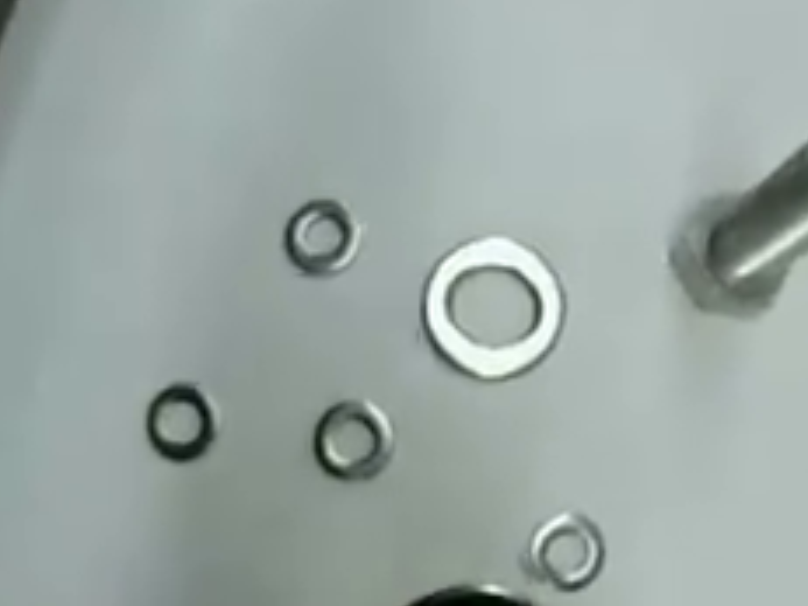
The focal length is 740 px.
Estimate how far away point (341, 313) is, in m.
0.186
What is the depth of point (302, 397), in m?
0.183
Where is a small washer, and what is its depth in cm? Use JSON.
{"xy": [494, 250], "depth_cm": 19.0}
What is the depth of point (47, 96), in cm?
19.5
